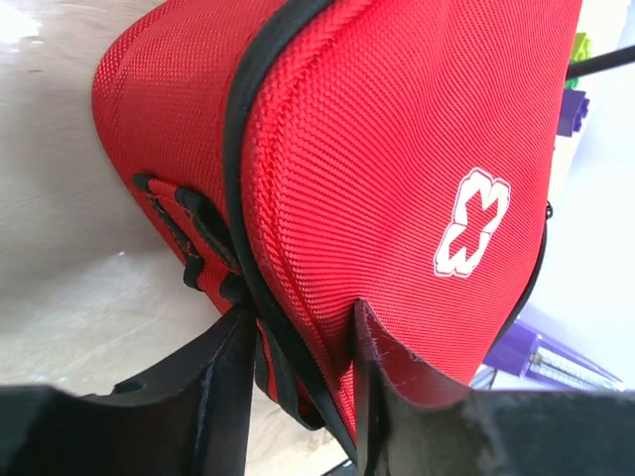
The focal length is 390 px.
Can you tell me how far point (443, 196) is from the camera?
0.150 metres

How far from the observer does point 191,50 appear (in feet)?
0.345

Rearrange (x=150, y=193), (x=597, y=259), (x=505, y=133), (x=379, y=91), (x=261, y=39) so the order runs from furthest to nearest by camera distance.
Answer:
(x=597, y=259), (x=505, y=133), (x=150, y=193), (x=379, y=91), (x=261, y=39)

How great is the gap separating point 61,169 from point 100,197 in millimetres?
16

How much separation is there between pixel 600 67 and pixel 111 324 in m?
0.384

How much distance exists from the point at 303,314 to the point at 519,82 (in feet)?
0.436

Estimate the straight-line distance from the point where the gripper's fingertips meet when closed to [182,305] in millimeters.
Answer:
71

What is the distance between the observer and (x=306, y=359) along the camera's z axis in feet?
0.400

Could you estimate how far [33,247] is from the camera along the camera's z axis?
0.433 ft

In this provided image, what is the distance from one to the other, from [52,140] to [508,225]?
0.643ft

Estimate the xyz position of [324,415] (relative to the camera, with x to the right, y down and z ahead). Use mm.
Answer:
(0, 60, 134)

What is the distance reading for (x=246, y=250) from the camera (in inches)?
4.04

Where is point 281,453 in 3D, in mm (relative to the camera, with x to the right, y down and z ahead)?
(-33, 164, 296)

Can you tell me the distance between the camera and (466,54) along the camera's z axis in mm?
131

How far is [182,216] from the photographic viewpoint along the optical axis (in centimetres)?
12.6

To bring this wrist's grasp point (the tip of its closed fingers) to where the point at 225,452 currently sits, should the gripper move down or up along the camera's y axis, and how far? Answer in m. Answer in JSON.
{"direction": "down", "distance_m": 0.023}

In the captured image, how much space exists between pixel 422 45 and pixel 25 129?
0.126 metres

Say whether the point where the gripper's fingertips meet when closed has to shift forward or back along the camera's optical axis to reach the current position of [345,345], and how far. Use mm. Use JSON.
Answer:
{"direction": "back", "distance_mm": 19}

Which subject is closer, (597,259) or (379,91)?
(379,91)

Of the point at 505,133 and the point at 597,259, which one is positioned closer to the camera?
the point at 505,133

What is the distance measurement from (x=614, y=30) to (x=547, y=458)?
0.873 m

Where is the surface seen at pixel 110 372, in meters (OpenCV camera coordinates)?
(-0.094, 0.058, 0.169)

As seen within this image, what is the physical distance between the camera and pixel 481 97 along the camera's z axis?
14.6 cm

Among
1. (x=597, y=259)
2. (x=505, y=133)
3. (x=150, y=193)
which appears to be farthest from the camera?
(x=597, y=259)

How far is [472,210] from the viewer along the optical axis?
0.551 ft

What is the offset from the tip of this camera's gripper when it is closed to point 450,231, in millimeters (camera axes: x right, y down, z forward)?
(61, -28, 13)

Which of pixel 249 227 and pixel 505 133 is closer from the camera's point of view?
pixel 249 227
